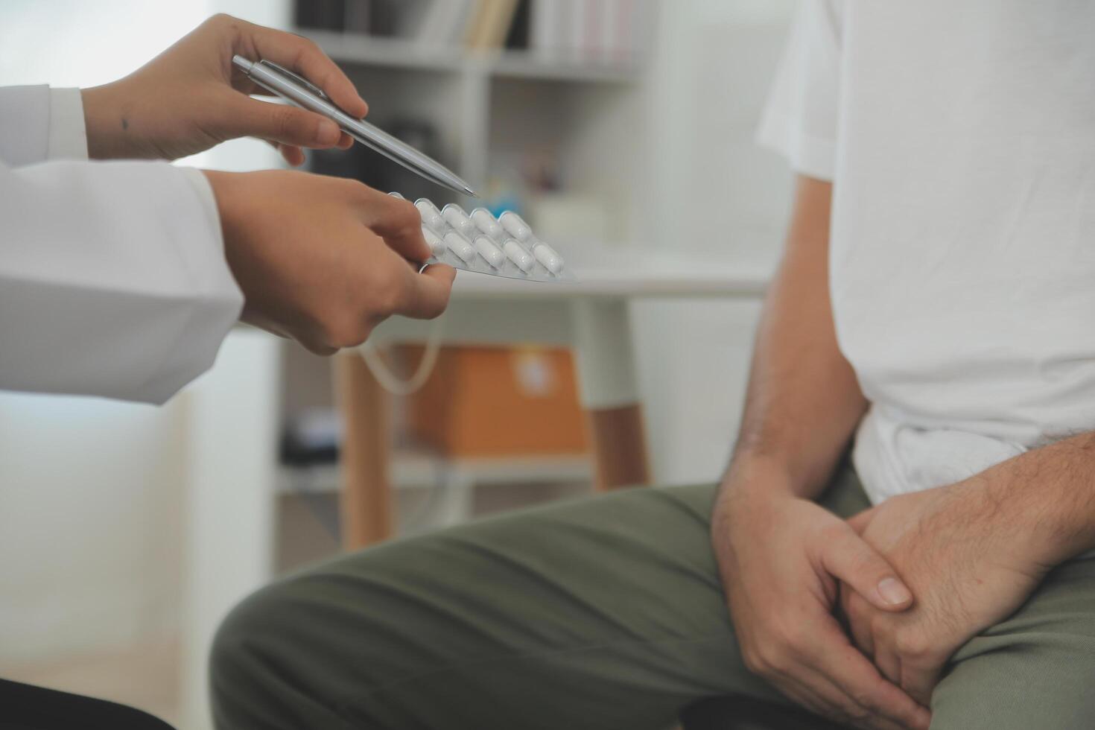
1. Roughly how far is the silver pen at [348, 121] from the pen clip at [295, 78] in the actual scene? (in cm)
Estimated: 3.9 centimetres.
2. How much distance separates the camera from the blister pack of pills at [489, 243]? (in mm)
766 millimetres from the camera.
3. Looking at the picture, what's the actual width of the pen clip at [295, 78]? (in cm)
I'd put it at 0.4 centimetres.
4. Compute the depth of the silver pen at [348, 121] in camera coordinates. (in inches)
Somewhere near 30.9 inches.
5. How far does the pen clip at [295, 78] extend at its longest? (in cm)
Somewhere around 3.9 centimetres.
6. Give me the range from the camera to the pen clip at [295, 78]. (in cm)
About 79.8 centimetres from the camera.
